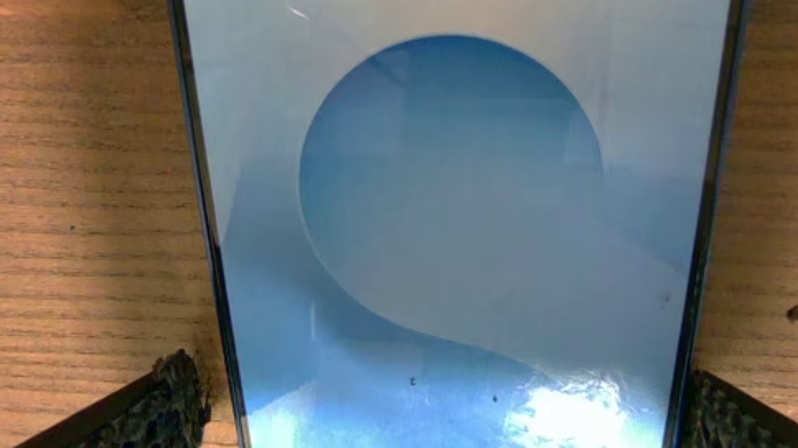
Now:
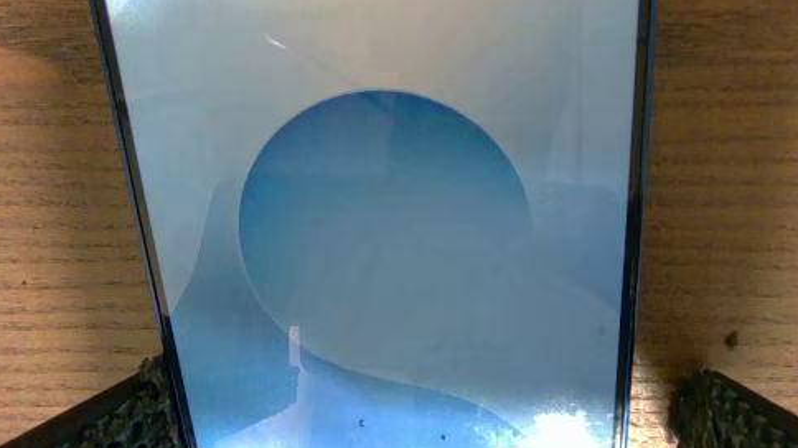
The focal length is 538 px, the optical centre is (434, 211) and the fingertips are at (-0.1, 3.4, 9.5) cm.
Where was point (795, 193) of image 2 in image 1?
out of view
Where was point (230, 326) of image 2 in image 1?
[284, 276]
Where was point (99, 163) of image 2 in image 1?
[154, 105]
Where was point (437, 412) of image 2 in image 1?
[491, 373]
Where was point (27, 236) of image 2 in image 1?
[77, 179]
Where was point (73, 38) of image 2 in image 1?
out of view
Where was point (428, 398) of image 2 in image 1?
[483, 358]
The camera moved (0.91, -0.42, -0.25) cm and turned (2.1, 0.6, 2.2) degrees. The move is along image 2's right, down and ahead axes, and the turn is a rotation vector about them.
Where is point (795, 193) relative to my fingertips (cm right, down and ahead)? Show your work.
Same point in image 1: out of view, so can't triangulate
Depth by eye ≈ 8.7 cm
Right of the camera = (x − centre x) × depth ÷ focal length = (795 − 434) × 8.7 ÷ 538 = 5.8 cm
Down from the camera = (y − centre y) × depth ÷ focal length = (193 − 211) × 8.7 ÷ 538 = -0.3 cm
From the fingertips = (right, down, depth) − fingertips = (5.8, -0.3, 8.7) − (-0.1, 3.4, 9.5) = (5.9, -3.7, -0.8) cm
Between the fingers? no
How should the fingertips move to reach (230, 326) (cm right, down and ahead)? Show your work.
Same point in image 1: (284, 276)
Lens distortion: small
With the camera's turn undone = (284, 276) rotated by (-2.1, -0.6, -2.2) degrees = (280, 302)
Parallax in x = 280 − 230 = 50 px
Pixels from centre = 280 − 434 = -154 px
Depth = (focal length × move right − pixels from centre × move ahead) ÷ parallax = (538 × 0.91 − (-154) × (-0.25)) ÷ 50 = (489.58 − 38.5) ÷ 50 = 451.08 ÷ 50 = 9.0 cm
Right of the camera = (x − centre x) × depth ÷ focal length = (230 − 434) × 9.0 ÷ 538 = -3.4 cm
Down from the camera = (y − centre y) × depth ÷ focal length = (326 − 211) × 9.0 ÷ 538 = 1.9 cm
From the fingertips = (right, down, depth) − fingertips = (-3.4, 1.9, 9.0) − (-0.1, 3.4, 9.5) = (-3.3, -1.5, -0.5) cm
Between the fingers? maybe
